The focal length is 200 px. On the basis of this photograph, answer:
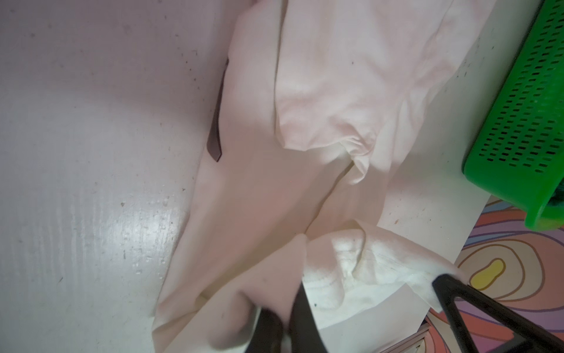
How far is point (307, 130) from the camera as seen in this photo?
0.496 feet

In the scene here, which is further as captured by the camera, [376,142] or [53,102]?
[376,142]

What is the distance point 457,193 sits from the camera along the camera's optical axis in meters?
0.34

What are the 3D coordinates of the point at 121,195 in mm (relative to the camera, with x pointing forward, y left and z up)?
(124, 101, -13)

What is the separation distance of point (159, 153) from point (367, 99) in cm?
16.4

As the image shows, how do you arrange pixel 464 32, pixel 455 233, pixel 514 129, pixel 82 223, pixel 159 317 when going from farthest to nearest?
1. pixel 455 233
2. pixel 514 129
3. pixel 464 32
4. pixel 159 317
5. pixel 82 223

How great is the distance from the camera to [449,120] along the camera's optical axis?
0.848 ft

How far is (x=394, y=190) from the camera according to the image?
25.5cm

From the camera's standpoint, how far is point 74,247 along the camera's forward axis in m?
0.12

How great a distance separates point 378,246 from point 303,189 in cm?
7.6

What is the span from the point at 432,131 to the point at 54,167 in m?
0.34

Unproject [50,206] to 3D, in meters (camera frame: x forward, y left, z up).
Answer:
(0.111, 0.130, -0.017)

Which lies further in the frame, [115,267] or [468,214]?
[468,214]

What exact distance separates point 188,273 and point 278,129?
12.9cm

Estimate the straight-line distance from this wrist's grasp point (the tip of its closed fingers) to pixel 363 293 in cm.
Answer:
13.4

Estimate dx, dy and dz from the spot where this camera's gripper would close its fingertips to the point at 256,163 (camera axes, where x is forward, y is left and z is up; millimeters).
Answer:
(59, 19, 58)

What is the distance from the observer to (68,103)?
101 millimetres

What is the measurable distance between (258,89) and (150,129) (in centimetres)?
7.2

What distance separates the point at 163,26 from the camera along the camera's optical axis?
0.11 m

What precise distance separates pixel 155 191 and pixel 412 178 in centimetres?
29.0

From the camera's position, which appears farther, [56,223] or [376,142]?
[376,142]

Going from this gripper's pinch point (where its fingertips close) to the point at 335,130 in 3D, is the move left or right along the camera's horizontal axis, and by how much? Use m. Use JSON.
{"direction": "right", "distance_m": 0.043}

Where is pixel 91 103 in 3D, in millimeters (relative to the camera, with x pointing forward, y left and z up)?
(104, 102, 34)

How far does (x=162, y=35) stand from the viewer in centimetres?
10.8

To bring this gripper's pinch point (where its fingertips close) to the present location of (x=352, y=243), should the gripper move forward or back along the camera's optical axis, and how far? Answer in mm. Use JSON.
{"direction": "forward", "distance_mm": 67}

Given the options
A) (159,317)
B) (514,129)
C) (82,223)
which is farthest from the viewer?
(514,129)

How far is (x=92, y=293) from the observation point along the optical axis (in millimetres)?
136
